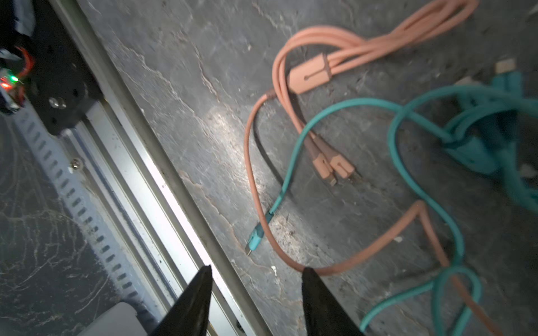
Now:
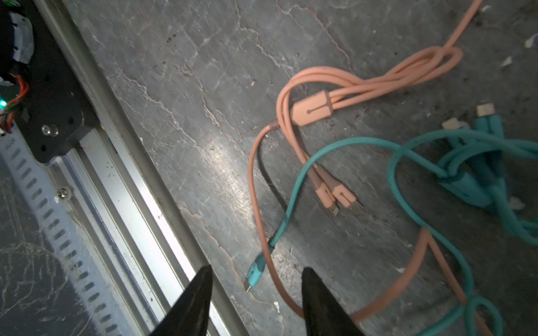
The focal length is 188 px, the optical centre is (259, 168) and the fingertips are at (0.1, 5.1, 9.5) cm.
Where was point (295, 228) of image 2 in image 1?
[292, 198]
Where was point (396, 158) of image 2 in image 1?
[396, 120]
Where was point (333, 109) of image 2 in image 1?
[331, 74]
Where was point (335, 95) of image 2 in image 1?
[334, 58]
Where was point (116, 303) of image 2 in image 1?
[130, 264]
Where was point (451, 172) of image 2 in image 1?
[458, 136]
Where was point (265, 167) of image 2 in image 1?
[262, 136]
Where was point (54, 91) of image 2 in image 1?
[57, 64]
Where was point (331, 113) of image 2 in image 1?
[329, 79]
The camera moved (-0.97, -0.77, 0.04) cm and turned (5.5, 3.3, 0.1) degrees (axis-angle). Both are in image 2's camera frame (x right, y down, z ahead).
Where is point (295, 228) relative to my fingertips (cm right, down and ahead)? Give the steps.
Match in image 1: (292, 198)
Lens distortion: small
Corrected for the turn = (292, 198) rotated by (-5.5, -3.3, -0.1) degrees = (282, 216)
Shift in x = 282 − 295 = -13 px
Pixels from centre = 282 − 259 = 23 px
Depth = (focal length × move right − pixels from centre × move ahead) / shift = (188 × (-0.97) − 23 × 0.04) / (-13) = (-182.36 − 0.92) / (-13) = -183.28 / (-13) = 14.1 cm
Right of the camera ≈ 2.7 cm
Down from the camera ≈ 4.2 cm
Offset = (right, down, depth) − fingertips = (2.7, 4.2, 14.1) − (0.1, 5.1, 9.5) = (2.6, -0.9, 4.6) cm
Would the fingertips close on that exact spot? no
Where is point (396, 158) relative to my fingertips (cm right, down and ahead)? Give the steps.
Match in image 1: (396, 120)
Lens distortion: small
Corrected for the turn = (396, 120) rotated by (-5.5, -3.3, -0.1) degrees = (378, 140)
Shift in x = 378 − 396 = -18 px
Pixels from centre = 378 − 259 = 119 px
Depth = (focal length × move right − pixels from centre × move ahead) / shift = (188 × (-0.97) − 119 × 0.04) / (-18) = (-182.36 − 4.76) / (-18) = -187.12 / (-18) = 10.4 cm
Right of the camera = (x − centre x) × depth / focal length = (396 − 259) × 10.4 / 188 = 7.6 cm
Down from the camera = (y − centre y) × depth / focal length = (158 − 168) × 10.4 / 188 = -0.6 cm
Offset = (right, down, depth) − fingertips = (7.6, -0.6, 10.4) − (0.1, 5.1, 9.5) = (7.5, -5.7, 0.9) cm
Would the fingertips close on that exact spot? no
